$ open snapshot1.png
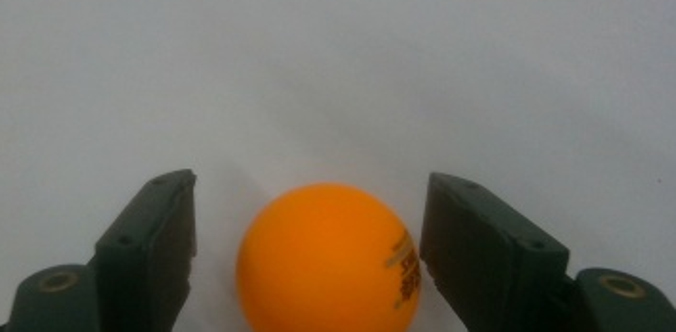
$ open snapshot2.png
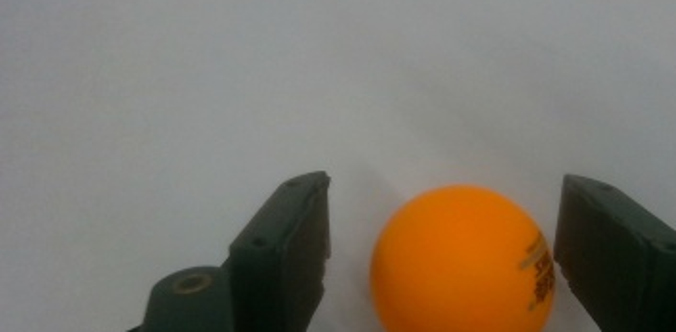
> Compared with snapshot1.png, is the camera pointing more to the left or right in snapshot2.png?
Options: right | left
left
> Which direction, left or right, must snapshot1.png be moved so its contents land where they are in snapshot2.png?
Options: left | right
right
